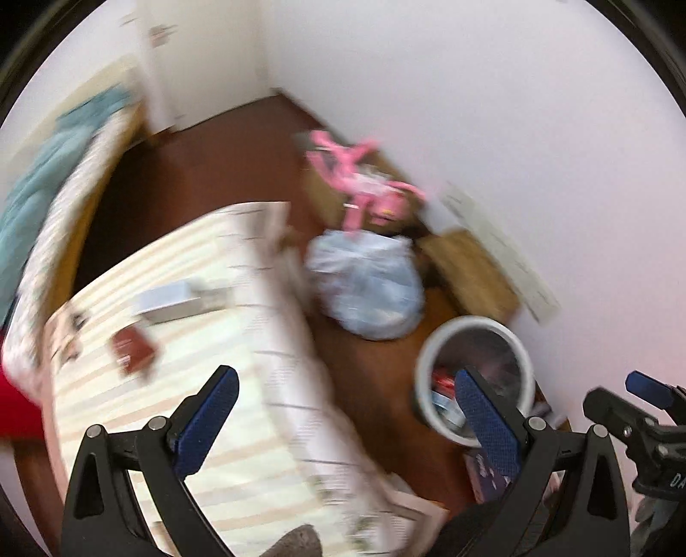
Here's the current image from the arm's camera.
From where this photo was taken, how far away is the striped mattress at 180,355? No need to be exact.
It's 28 cm away.
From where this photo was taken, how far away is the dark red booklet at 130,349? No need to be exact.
It's 26 cm away.
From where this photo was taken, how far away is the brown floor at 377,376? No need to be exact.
It's 69 cm away.
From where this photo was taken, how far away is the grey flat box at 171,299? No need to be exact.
It's 28 cm away.
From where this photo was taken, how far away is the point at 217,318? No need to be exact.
It's 31 cm away.
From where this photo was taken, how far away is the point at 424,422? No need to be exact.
It's 62 cm away.
